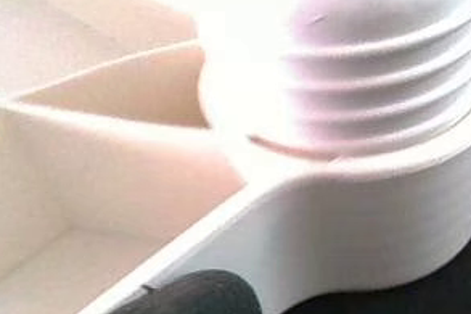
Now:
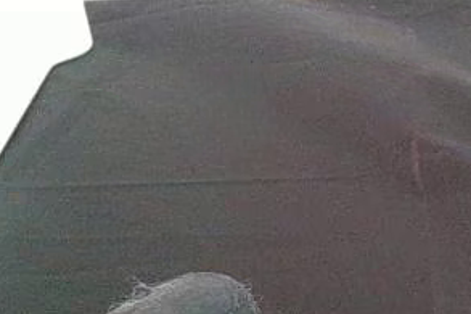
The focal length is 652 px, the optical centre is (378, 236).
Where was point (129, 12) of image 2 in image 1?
out of view
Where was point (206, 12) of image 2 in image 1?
out of view
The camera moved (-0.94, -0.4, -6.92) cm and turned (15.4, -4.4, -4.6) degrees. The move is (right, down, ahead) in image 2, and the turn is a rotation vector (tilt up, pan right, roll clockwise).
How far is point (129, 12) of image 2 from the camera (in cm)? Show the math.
Match in image 1: out of view, so can't triangulate
Estimated depth ~ 55.8 cm
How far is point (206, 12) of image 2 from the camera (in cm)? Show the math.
Match in image 1: out of view, so can't triangulate
Estimated depth ~ 53.4 cm
